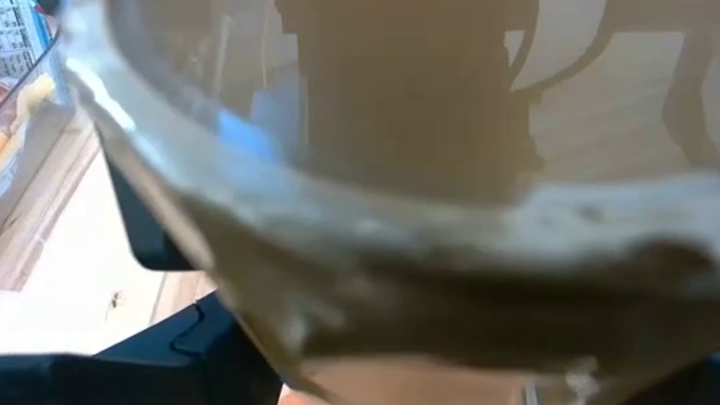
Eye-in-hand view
**I need the actual distance from the spot at 1,320 to the spot at 245,367, not the on-screen one. In mm, please.**
Estimated: 275 millimetres.

**What's the range from the camera to the spot at 1,320? In mm, please.**
264 millimetres or so.

**Quick one: how much further out is the spot at 97,205 than the spot at 75,345? In mm, please.**
68 millimetres behind.

